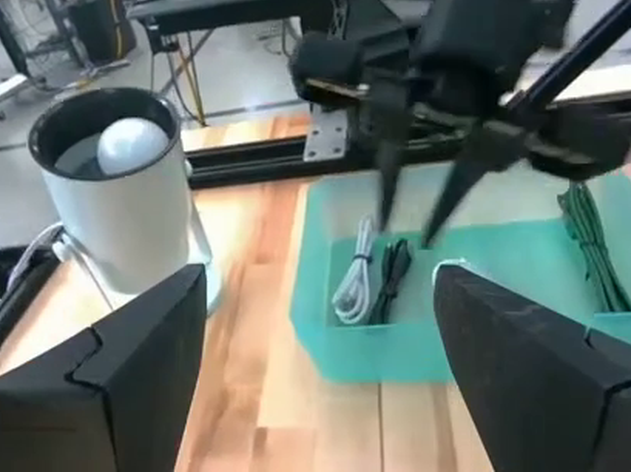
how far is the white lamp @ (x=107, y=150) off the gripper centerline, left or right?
left 162 millimeters

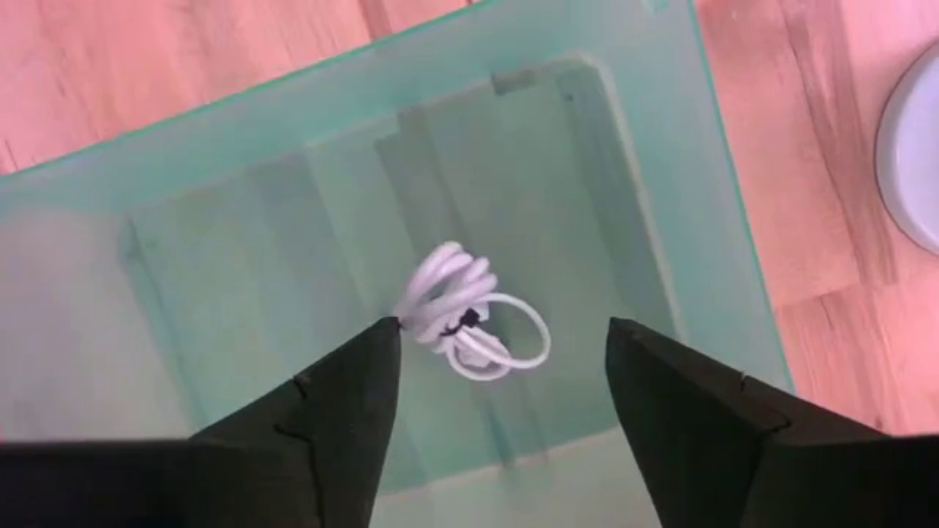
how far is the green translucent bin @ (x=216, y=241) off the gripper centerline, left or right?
left 126 millimeters

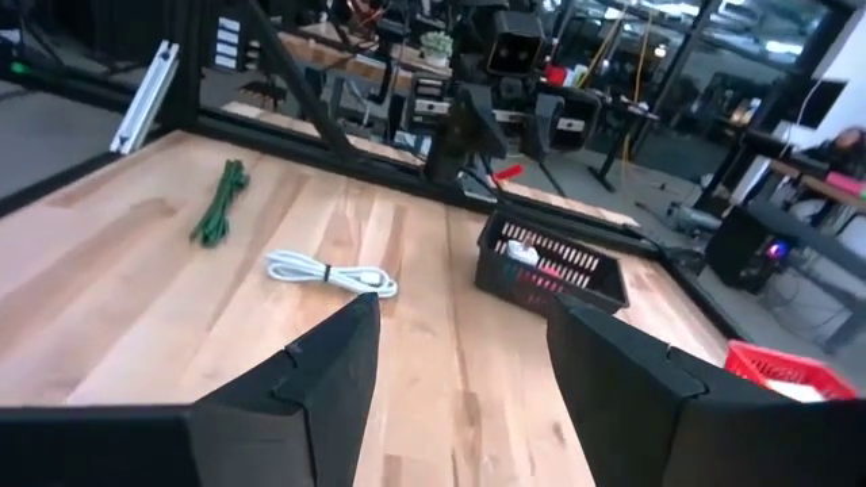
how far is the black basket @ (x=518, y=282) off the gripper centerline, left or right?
right 76 millimeters

